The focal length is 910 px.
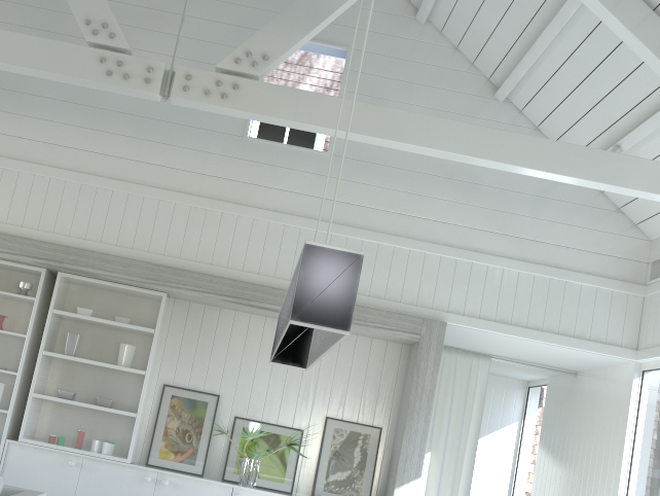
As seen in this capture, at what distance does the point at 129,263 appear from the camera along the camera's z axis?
7.45 m

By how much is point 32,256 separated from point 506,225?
4024 millimetres

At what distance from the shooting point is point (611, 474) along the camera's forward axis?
7803 millimetres

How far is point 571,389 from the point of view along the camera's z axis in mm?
9181

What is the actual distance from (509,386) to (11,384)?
19.1ft

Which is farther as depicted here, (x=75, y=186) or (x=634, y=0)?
(x=75, y=186)

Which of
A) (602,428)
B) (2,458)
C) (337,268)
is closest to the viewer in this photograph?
(337,268)

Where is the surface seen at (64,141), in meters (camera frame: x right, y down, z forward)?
(-2.28, -0.91, 7.68)

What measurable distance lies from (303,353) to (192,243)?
3044 mm

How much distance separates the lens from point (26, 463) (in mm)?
7198

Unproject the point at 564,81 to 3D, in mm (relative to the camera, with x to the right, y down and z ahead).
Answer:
(1822, -1288, 7279)

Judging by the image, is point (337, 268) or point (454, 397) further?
point (454, 397)

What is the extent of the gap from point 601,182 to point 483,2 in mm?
2347

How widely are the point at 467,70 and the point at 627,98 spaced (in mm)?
1721

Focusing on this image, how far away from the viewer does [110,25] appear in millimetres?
5515

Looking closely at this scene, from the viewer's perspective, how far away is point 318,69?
1172 cm

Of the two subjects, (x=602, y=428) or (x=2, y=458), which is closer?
(x=2, y=458)

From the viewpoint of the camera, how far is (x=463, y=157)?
562 cm

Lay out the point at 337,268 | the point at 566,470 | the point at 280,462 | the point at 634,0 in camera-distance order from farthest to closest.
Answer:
the point at 566,470, the point at 280,462, the point at 634,0, the point at 337,268

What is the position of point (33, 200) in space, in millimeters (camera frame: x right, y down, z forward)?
(-2517, -408, 7566)

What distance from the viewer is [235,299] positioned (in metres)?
7.49

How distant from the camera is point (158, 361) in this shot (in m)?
7.75

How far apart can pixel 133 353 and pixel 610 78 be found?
433 cm
